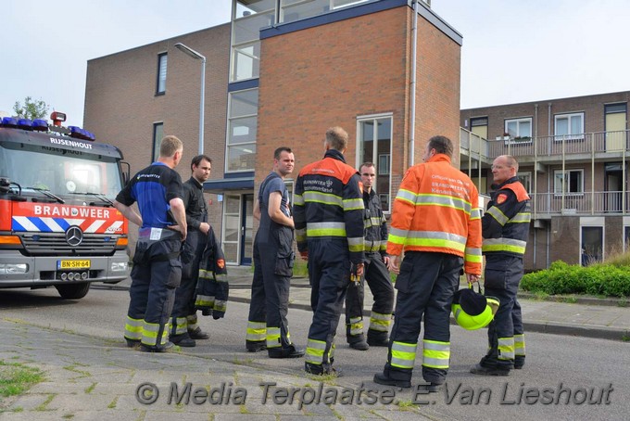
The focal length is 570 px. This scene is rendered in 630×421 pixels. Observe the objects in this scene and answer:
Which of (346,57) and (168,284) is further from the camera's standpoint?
(346,57)

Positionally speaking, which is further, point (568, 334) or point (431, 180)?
point (568, 334)

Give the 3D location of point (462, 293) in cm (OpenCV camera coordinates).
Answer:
(123, 69, 473)

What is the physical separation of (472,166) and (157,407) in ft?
83.3

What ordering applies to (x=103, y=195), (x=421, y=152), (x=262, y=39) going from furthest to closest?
(x=262, y=39) > (x=421, y=152) > (x=103, y=195)

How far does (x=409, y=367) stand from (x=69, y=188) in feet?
22.5

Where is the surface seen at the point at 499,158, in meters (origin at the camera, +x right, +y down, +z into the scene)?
(1.85, -0.52, 5.71)

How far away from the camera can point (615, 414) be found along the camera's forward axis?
13.9 feet

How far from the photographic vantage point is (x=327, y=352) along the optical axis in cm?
491

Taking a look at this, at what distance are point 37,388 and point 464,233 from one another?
3413mm

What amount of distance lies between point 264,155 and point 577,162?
17.7 meters

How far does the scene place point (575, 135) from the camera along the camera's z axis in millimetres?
28516

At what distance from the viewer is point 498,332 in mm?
5375

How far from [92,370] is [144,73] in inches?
968

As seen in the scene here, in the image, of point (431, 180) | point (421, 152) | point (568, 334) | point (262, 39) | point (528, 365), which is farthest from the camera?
point (262, 39)

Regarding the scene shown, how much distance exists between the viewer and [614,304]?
10.6 m

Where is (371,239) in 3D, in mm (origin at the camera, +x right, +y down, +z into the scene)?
(608, 317, 6188)

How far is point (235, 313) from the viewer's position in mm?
9477

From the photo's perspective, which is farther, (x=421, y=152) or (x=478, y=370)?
(x=421, y=152)

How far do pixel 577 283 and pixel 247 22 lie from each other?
15817 mm

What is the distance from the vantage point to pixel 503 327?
5.37 metres

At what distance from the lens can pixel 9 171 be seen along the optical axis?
8648 millimetres

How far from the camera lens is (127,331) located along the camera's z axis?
19.1 feet
